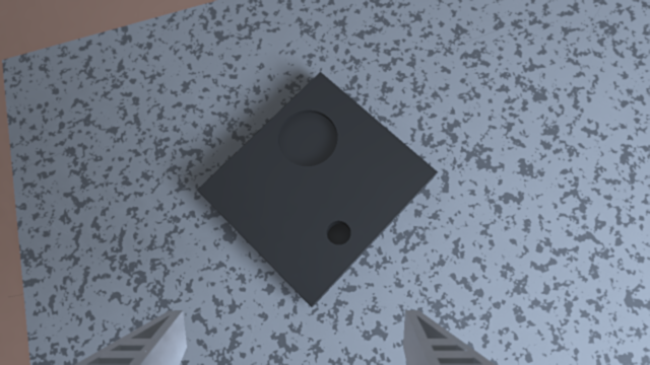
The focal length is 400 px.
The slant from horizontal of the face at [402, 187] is 0 deg.
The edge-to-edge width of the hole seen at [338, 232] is 0.012 meters.
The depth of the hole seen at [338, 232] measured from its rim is 0.012 meters.
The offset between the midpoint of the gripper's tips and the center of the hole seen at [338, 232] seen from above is 0.041 meters.
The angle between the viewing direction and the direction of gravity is 14 deg.
